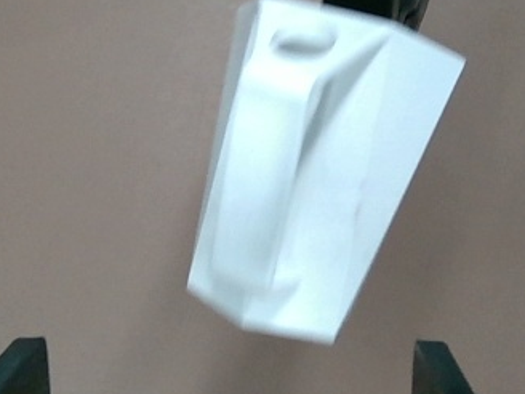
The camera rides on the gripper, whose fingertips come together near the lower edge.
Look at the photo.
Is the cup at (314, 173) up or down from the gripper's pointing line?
up

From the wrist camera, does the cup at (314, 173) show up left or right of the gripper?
right

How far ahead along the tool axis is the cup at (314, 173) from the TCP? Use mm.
~73 mm

